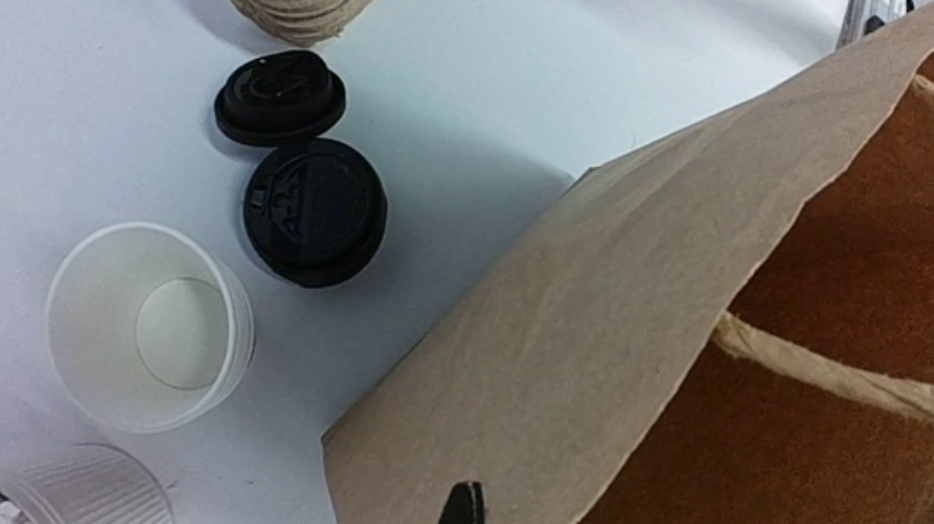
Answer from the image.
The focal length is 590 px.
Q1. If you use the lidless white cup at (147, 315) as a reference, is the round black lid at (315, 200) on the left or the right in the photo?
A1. right

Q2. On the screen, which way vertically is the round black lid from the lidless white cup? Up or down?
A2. up

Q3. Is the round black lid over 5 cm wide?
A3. yep

